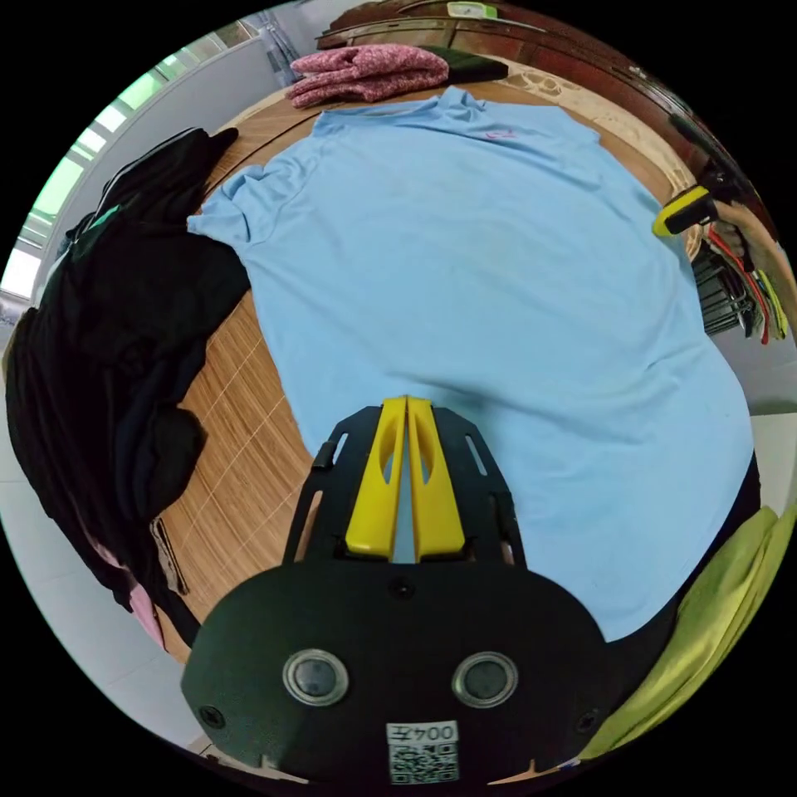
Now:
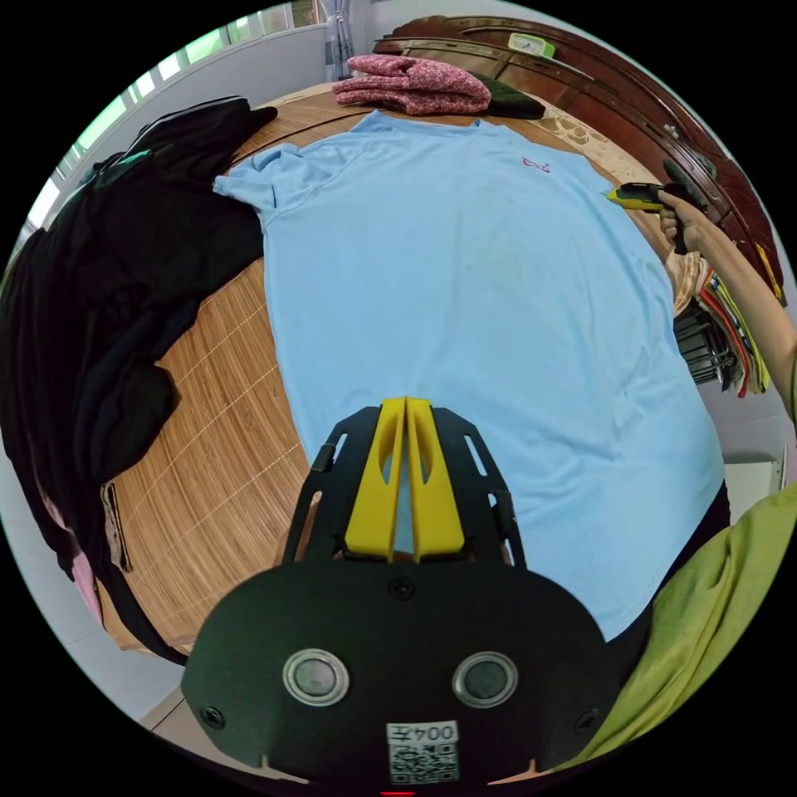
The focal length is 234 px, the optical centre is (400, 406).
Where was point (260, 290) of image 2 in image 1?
[256, 322]
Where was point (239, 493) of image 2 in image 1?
[275, 513]
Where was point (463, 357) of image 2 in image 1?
[463, 357]
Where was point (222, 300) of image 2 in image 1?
[225, 337]
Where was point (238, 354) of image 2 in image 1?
[250, 387]
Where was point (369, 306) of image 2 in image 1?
[361, 321]
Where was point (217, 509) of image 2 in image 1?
[258, 529]
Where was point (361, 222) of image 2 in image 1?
[340, 232]
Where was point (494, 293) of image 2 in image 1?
[487, 281]
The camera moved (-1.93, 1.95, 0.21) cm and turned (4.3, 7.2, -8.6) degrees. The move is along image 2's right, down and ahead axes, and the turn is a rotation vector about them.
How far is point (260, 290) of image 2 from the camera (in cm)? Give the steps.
In image 1: (256, 322)
Lens distortion: too large to triangulate
Depth by eye ≈ 19.0 cm
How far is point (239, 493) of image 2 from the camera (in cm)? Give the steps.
In image 1: (275, 513)
Lens distortion: too large to triangulate
Depth by eye ≈ 16.1 cm
